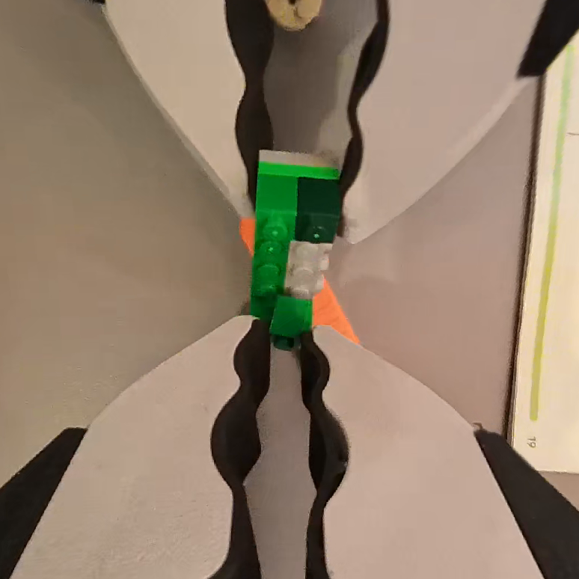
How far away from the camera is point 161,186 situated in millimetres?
178

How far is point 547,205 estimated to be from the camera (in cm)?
17.7

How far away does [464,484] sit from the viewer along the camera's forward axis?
8.2 centimetres

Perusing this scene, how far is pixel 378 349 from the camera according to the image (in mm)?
177

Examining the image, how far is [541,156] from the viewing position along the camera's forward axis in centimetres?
17.8

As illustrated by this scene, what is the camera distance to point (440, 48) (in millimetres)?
98

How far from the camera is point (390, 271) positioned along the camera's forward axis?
0.178 meters

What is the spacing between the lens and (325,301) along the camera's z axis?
0.171 metres

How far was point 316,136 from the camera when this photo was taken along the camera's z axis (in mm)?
180
